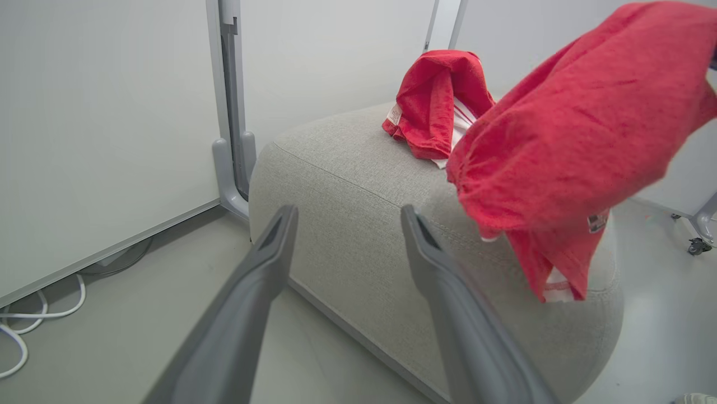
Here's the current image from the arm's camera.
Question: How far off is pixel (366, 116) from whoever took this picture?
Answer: Pixel (366, 116) is at a depth of 21.3 in.

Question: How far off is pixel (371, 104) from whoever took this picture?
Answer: Pixel (371, 104) is at a depth of 45.7 in.

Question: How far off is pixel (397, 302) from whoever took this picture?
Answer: Pixel (397, 302) is at a depth of 13.4 in.

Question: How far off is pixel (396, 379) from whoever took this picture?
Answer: Pixel (396, 379) is at a depth of 18.5 in.

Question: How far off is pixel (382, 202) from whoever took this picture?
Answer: Pixel (382, 202) is at a depth of 13.4 in.

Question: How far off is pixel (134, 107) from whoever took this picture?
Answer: Pixel (134, 107) is at a depth of 18.8 in.

